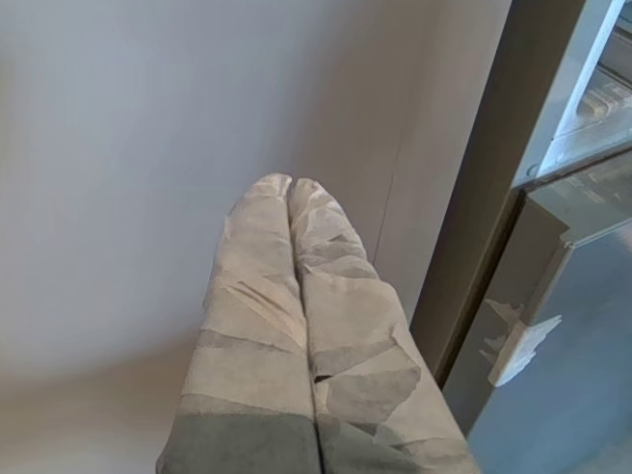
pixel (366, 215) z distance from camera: 47.7 centimetres.
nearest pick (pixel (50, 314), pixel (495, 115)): Pixel (50, 314).
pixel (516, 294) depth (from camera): 55.8 centimetres.
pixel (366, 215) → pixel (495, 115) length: 12.7 centimetres.
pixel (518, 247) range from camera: 54.1 centimetres.
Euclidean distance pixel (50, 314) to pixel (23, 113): 13.6 centimetres.
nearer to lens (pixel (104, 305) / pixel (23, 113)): Pixel (23, 113).
